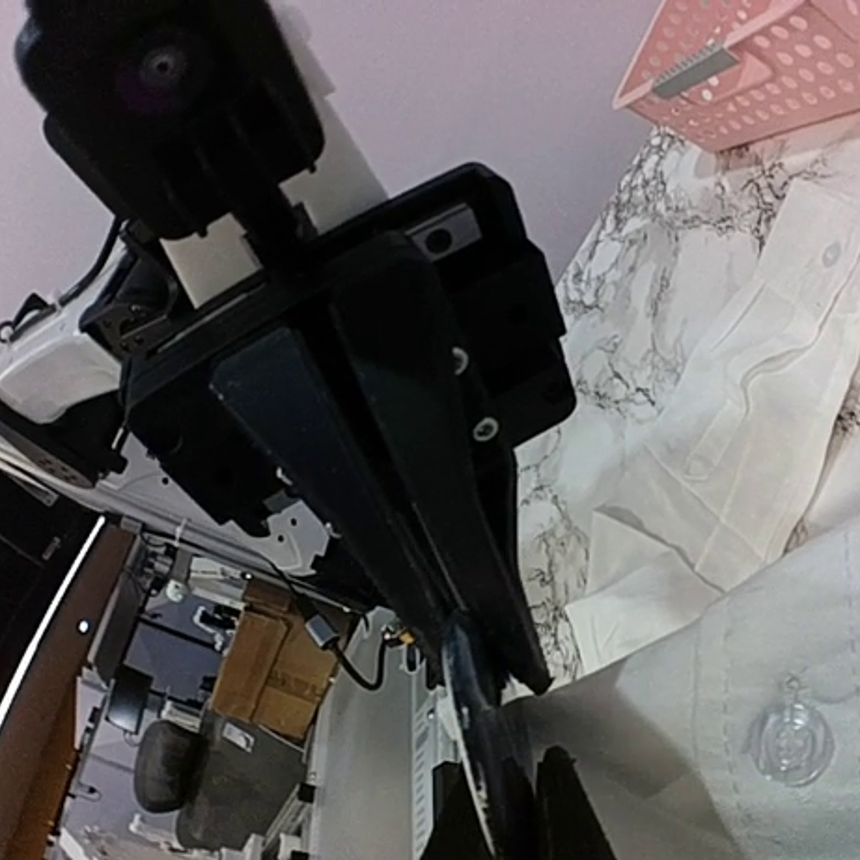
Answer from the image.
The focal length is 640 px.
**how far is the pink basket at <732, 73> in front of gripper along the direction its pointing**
Roughly 28.9 cm.

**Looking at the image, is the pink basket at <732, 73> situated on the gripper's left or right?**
Should be right.

